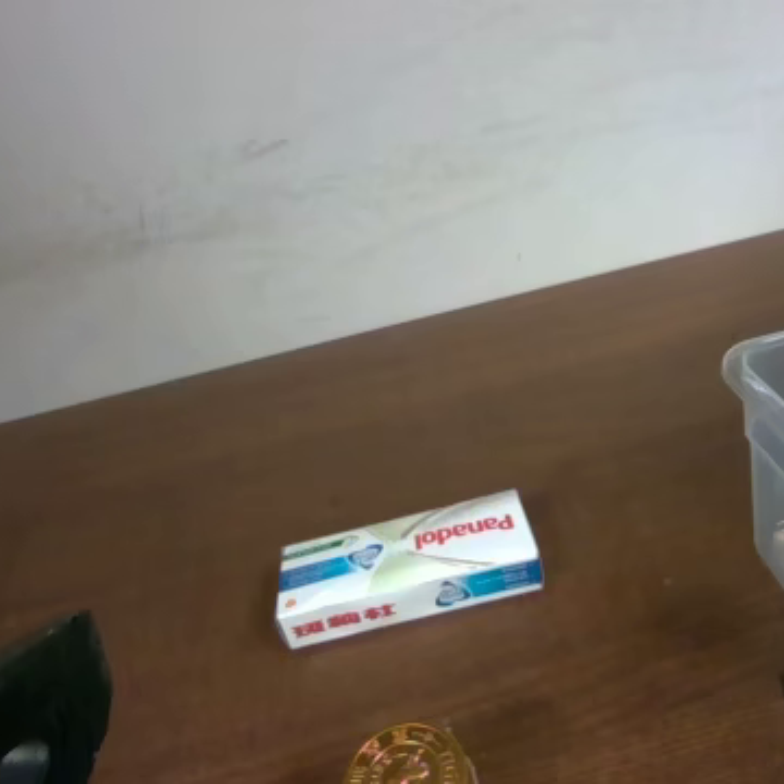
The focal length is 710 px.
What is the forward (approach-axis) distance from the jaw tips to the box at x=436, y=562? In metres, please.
0.188 metres
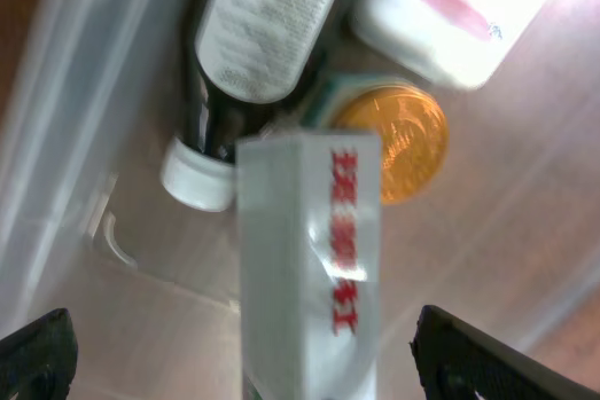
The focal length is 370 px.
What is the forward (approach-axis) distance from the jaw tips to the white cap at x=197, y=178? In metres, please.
0.059 metres
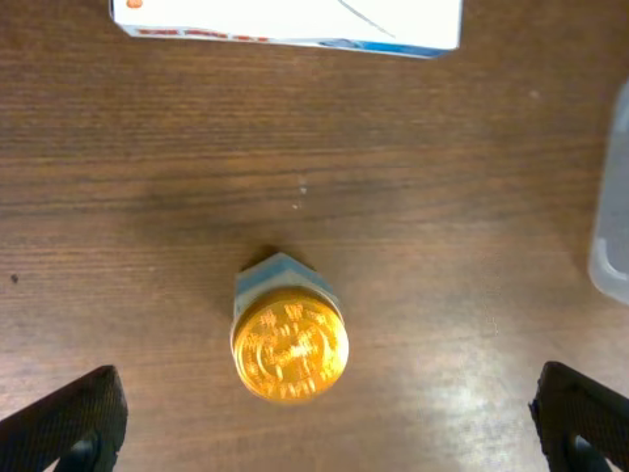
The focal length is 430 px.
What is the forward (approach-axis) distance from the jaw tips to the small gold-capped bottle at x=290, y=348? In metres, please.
0.041 metres
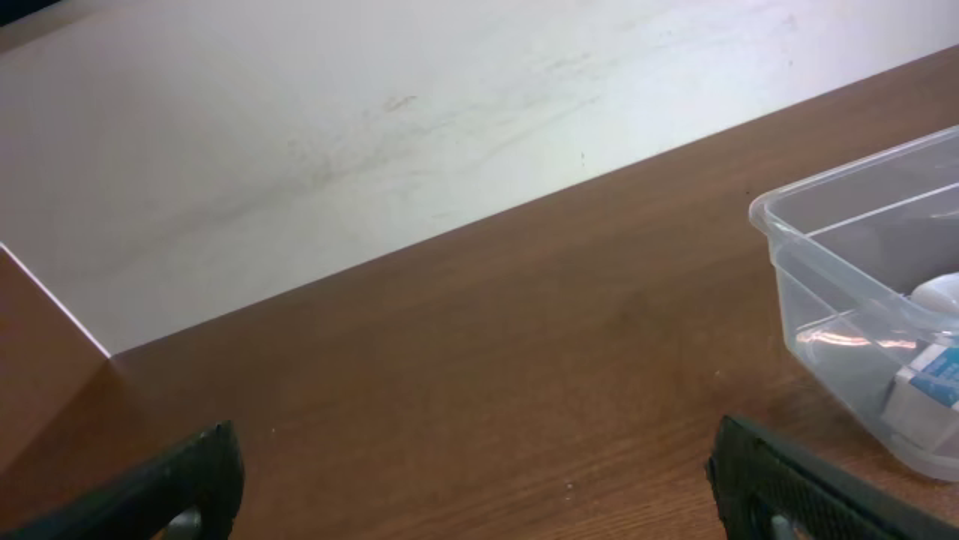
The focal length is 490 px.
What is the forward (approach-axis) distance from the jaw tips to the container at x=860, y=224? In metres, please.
0.192 metres
